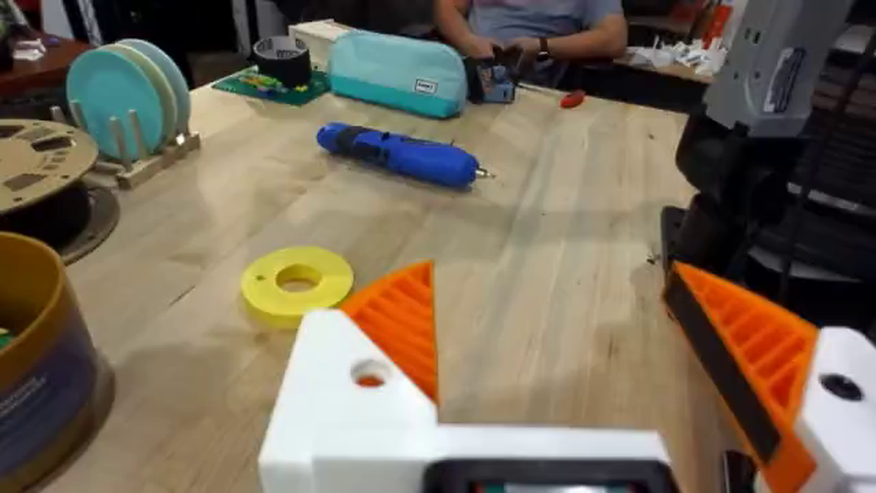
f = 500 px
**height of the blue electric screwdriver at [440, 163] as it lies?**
It stands 4.2 centimetres high.

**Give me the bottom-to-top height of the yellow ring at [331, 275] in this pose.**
It's 1.7 centimetres tall.

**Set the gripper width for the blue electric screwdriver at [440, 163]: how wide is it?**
It measures about 4.3 centimetres.

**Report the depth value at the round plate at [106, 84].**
Roughly 53.0 centimetres from the viewpoint.

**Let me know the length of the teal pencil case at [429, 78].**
Approximately 22.7 centimetres.

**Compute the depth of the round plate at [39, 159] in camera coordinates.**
I'd say 43.1 centimetres.

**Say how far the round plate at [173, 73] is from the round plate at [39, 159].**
Best guess: 17.7 centimetres.

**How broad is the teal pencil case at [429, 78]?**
The teal pencil case at [429, 78]: about 10.3 centimetres.

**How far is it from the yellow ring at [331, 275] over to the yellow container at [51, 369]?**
Close to 20.1 centimetres.

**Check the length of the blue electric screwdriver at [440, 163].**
It comes to about 22.0 centimetres.

